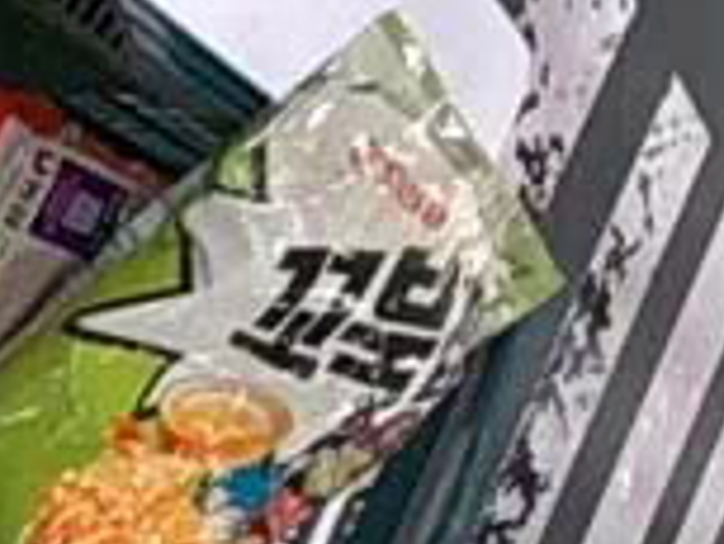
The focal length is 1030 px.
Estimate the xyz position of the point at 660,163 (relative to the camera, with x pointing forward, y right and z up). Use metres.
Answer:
(2.697, 0.802, 0.292)

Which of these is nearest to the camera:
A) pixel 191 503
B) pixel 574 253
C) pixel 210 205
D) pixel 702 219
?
pixel 210 205

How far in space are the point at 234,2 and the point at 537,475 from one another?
7.684 feet

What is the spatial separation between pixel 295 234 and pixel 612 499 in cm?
303.4

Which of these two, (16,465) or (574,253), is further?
(574,253)

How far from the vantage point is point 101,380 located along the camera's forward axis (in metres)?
0.294

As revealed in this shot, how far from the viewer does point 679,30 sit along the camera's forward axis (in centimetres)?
255.0

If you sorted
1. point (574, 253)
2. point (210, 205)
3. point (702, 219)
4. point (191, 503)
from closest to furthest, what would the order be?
point (210, 205), point (191, 503), point (574, 253), point (702, 219)

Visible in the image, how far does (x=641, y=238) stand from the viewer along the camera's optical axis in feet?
8.956

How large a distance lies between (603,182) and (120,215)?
7.345 feet

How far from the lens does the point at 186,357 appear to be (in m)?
0.299

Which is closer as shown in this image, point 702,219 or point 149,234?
point 149,234

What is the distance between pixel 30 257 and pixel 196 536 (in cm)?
10.2

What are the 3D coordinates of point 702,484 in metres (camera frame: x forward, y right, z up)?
(3.832, 1.329, -0.832)

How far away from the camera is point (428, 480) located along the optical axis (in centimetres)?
44.4

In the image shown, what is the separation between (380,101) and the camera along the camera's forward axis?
0.293 meters

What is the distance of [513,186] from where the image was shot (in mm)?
2156

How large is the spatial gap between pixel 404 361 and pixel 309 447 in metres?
0.042

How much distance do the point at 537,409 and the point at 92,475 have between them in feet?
7.591

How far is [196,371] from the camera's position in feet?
0.993

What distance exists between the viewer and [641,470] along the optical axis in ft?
10.674

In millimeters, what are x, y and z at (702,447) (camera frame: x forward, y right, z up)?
(3697, 1279, -658)
